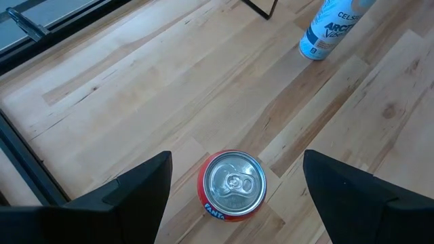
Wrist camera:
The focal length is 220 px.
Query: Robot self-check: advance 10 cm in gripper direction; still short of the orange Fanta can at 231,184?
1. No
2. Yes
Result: 1. No
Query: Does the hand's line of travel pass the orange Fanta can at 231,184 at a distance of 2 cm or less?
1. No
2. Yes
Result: 1. No
